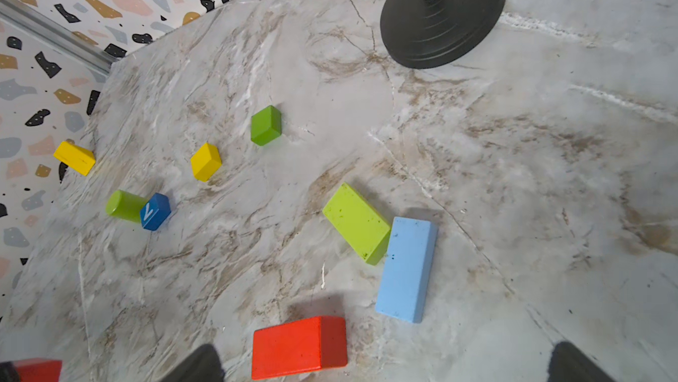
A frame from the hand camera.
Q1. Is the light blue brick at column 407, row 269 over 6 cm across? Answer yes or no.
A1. no

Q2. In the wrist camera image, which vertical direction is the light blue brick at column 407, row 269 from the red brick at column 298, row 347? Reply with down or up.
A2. up

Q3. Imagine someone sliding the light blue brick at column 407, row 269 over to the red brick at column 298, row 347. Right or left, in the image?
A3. left

